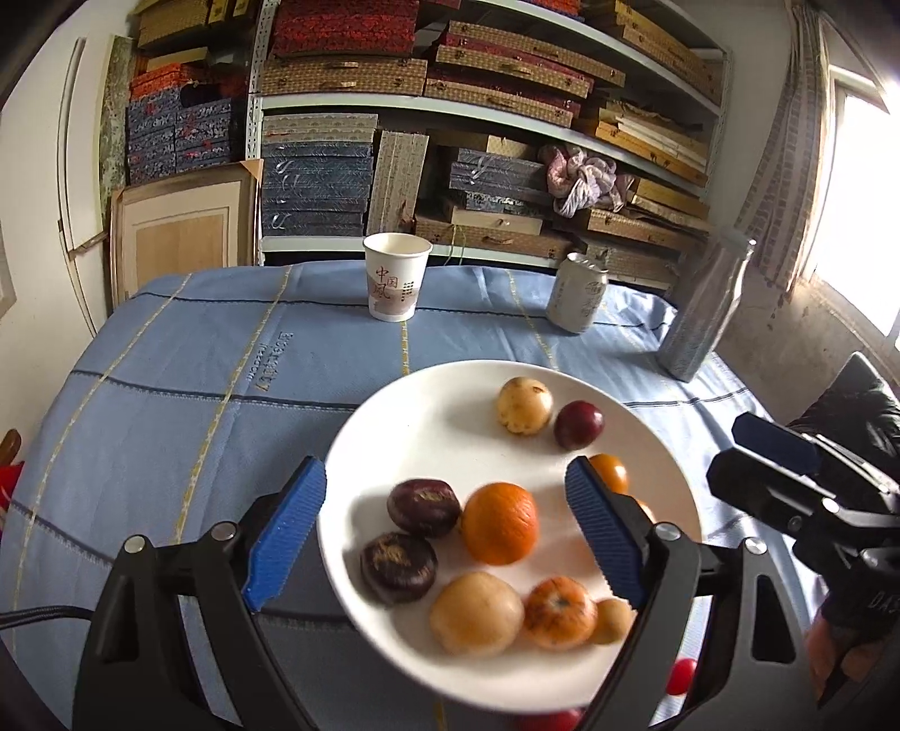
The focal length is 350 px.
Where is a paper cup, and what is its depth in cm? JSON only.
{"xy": [395, 284], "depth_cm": 34.5}
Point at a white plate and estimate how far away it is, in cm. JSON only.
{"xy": [427, 427], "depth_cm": 25.0}
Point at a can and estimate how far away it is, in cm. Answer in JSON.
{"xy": [577, 293], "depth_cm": 38.7}
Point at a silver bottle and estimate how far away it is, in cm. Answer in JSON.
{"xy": [702, 310], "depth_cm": 33.7}
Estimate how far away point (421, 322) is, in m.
0.385
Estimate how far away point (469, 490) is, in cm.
22.2
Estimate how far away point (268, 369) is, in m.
0.285
